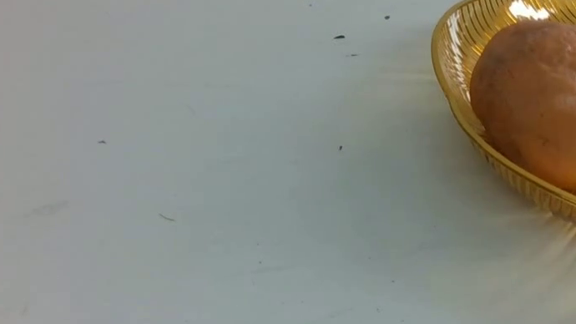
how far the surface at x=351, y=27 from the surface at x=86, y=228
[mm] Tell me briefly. Between the surface at x=351, y=27 and the surface at x=86, y=228, the distance is 198 millimetres.
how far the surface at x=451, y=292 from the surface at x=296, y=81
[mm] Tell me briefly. Between the surface at x=451, y=292 and the surface at x=296, y=81, the distance is 156 millimetres.
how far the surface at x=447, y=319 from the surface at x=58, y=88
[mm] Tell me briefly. Between the surface at x=447, y=319 and the surface at x=58, y=88, the distance is 233 millimetres.
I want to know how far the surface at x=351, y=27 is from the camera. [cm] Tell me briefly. From the lens, the surface at x=351, y=27 is about 43.5 centimetres away.
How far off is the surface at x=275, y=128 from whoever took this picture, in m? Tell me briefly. From the viewpoint of this photo, the surface at x=275, y=128 is 0.364 metres away.
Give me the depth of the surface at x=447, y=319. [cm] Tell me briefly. The camera is separated from the surface at x=447, y=319 by 27.1 centimetres.
